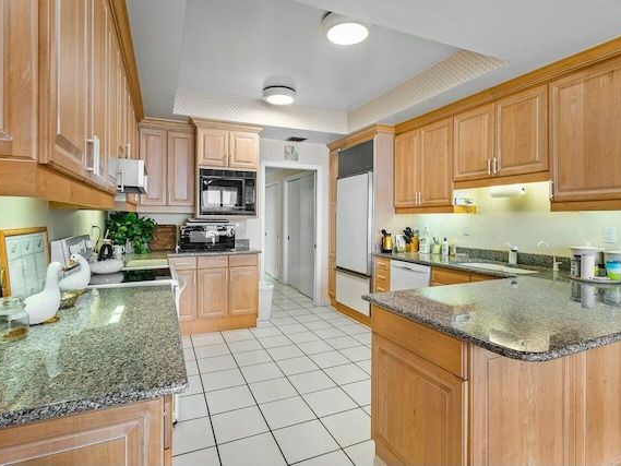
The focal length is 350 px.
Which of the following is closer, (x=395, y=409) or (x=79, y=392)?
(x=79, y=392)

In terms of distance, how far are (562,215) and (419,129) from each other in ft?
5.39

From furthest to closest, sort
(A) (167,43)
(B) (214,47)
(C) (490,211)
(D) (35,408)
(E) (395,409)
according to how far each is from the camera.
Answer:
(C) (490,211), (B) (214,47), (A) (167,43), (E) (395,409), (D) (35,408)

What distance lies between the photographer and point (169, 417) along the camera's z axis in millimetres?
1023

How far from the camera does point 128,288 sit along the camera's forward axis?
6.63 ft

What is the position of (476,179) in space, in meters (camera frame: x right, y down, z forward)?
(1.50, -0.48, 3.10)

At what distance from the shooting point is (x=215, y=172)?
13.0ft

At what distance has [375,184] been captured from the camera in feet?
13.3

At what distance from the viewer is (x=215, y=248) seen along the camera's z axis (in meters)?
4.04

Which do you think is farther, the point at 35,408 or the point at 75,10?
the point at 75,10

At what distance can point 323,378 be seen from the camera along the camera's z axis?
2.71 metres

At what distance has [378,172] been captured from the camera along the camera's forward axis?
4043 mm

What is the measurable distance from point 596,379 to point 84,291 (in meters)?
2.48

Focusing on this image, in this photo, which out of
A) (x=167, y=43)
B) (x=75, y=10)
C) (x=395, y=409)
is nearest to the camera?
(x=75, y=10)

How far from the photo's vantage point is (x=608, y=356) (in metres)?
1.48

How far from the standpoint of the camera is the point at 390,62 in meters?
3.07

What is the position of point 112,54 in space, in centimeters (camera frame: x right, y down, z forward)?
(-99, -90, 177)

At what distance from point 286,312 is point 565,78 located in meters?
3.77

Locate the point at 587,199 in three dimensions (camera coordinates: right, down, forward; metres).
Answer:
(1.82, -0.22, 2.25)

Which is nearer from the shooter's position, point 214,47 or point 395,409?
point 395,409

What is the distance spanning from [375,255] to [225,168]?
1993mm

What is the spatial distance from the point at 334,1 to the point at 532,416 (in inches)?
81.8

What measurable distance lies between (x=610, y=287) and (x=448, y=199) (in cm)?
165
